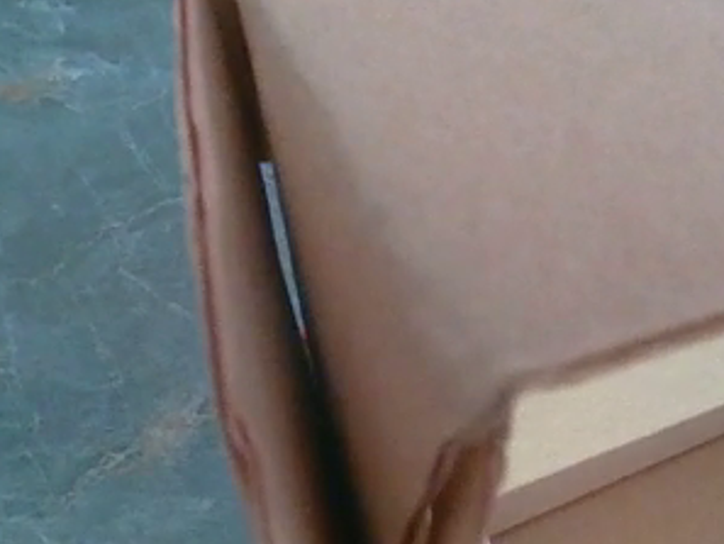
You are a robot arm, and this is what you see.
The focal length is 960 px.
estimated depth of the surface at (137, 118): 11.0 inches.
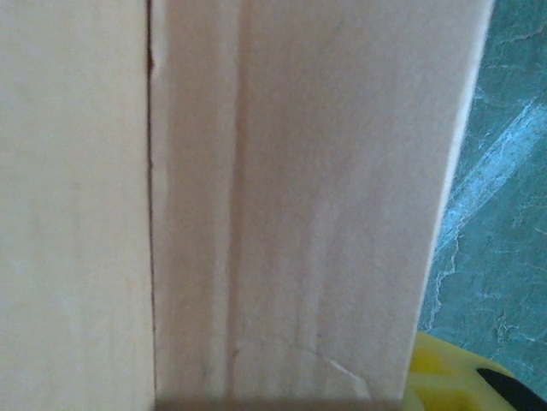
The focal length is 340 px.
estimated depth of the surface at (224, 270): 2.0 inches.
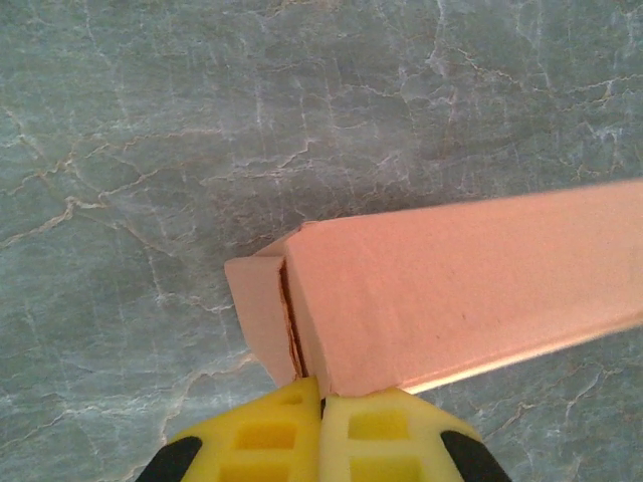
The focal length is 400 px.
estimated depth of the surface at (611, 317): 4.5 inches.
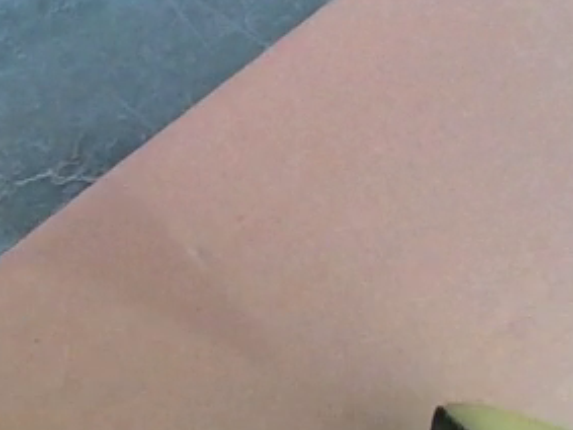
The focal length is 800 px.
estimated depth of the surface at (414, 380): 4.1 inches.
